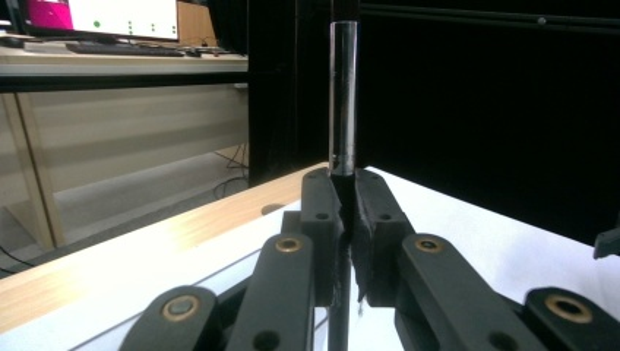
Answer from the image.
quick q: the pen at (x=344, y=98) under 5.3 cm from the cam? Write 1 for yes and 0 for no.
0
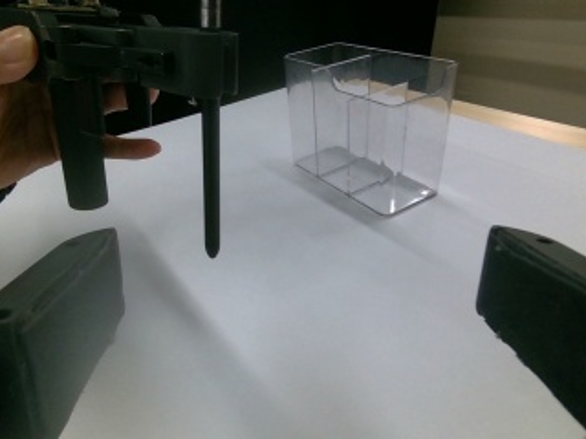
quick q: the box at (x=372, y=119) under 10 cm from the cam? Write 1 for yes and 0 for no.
0
